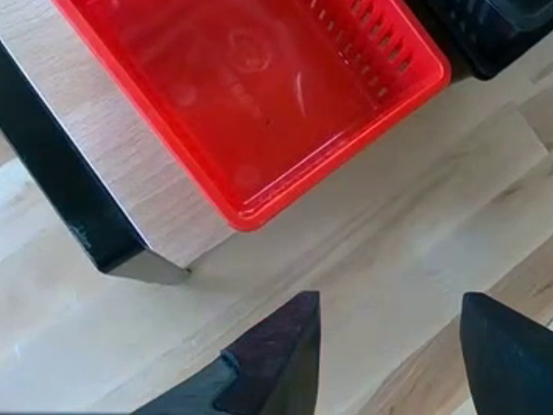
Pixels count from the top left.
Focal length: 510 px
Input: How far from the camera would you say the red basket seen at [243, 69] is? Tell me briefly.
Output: Roughly 28 centimeters.
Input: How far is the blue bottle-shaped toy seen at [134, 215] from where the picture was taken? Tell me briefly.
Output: I don't see the blue bottle-shaped toy anywhere in the frame.
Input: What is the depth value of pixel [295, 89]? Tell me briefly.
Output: Roughly 28 centimeters.
